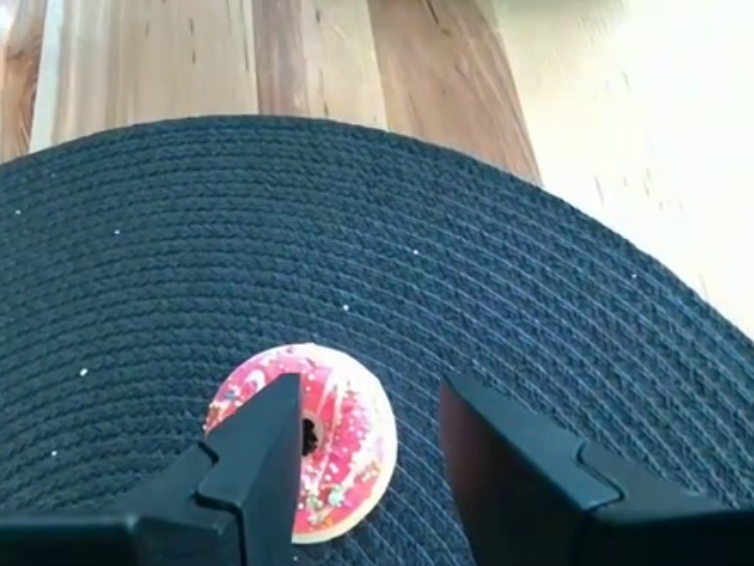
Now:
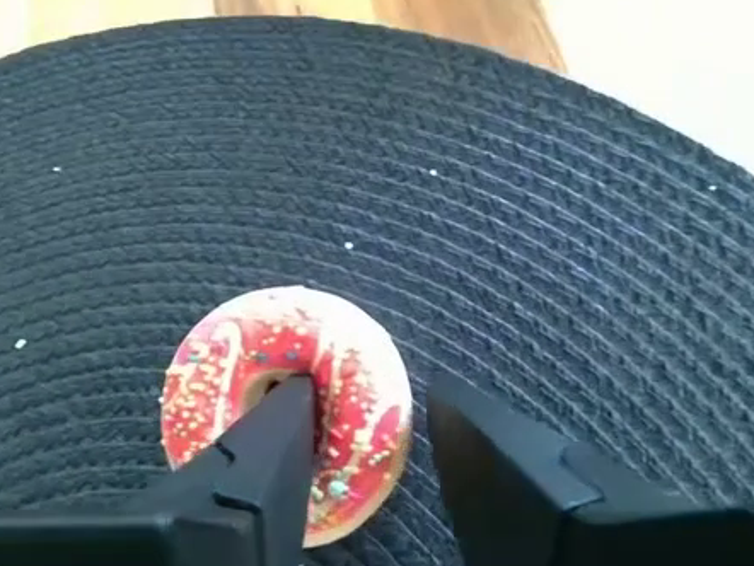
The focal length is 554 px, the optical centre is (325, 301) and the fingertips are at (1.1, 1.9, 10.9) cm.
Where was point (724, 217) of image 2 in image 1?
[641, 300]
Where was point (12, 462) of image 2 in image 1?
[74, 466]
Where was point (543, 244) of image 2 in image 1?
[498, 314]
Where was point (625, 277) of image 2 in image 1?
[561, 343]
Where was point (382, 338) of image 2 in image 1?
[374, 383]
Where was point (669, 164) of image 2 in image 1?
[602, 255]
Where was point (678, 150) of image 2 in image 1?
[609, 244]
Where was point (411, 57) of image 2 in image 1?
[404, 156]
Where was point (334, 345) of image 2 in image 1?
[337, 387]
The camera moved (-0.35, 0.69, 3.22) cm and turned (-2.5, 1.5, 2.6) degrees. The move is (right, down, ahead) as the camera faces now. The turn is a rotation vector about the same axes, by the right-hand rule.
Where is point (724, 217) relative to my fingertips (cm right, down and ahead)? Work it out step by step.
Same point in image 1: (641, 300)
Lens distortion: small
Corrected for the turn = (641, 300) rotated by (2.5, -1.5, -2.6) degrees = (622, 262)
Shift in x = 622 - 724 = -102 px
Pixels from centre = 622 - 325 = 297 px
Depth = (focal length * move right - pixels from centre * move ahead) / shift = (554 * (-0.35) - 297 * 3.22) / (-102) = (-193.9 - 956.34) / (-102) = -1150.24 / (-102) = 11.3 cm
Right of the camera = (x - centre x) * depth / focal length = (724 - 325) * 11.3 / 554 = 8.1 cm
Down from the camera = (y - centre y) * depth / focal length = (217 - 301) * 11.3 / 554 = -1.7 cm
From the fingertips = (right, down, depth) - fingertips = (8.1, -1.7, 11.3) - (1.1, 1.9, 10.9) = (7.0, -3.6, 0.4) cm
Between the fingers? no
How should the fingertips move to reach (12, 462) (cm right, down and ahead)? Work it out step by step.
Same point in image 1: (74, 466)
Lens distortion: small
Corrected for the turn = (74, 466) rotated by (2.5, -1.5, -2.6) degrees = (67, 453)
Shift in x = 67 - 12 = 55 px
Pixels from centre = 67 - 325 = -258 px
Depth = (focal length * move right - pixels from centre * move ahead) / shift = (554 * (-0.35) - (-258) * 3.22) / 55 = (-193.9 - (-830.76)) / 55 = 636.86 / 55 = 11.6 cm
Right of the camera = (x - centre x) * depth / focal length = (12 - 325) * 11.6 / 554 = -6.6 cm
Down from the camera = (y - centre y) * depth / focal length = (462 - 301) * 11.6 / 554 = 3.4 cm
From the fingertips = (right, down, depth) - fingertips = (-6.6, 3.4, 11.6) - (1.1, 1.9, 10.9) = (-7.7, 1.5, 0.7) cm
Between the fingers? no
